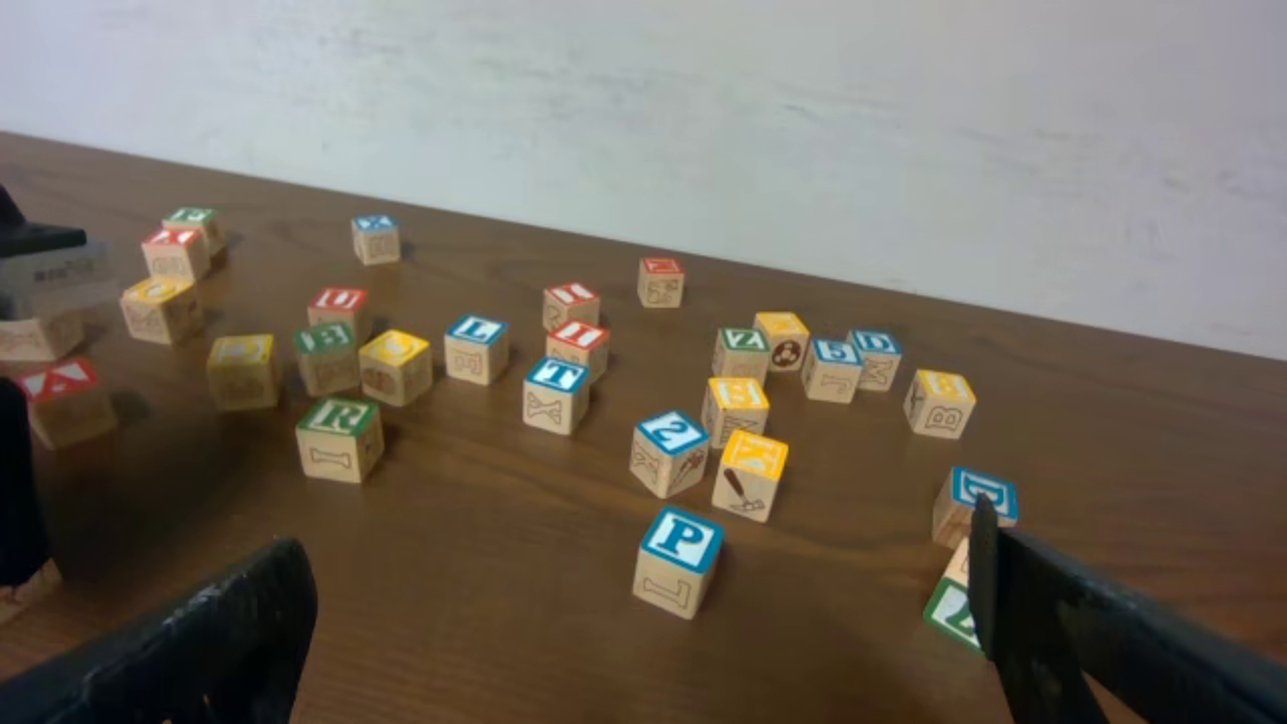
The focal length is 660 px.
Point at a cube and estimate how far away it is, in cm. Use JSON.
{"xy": [686, 535], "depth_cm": 28.1}
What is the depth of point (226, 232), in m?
0.556
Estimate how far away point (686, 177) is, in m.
0.589
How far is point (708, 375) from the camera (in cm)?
44.7
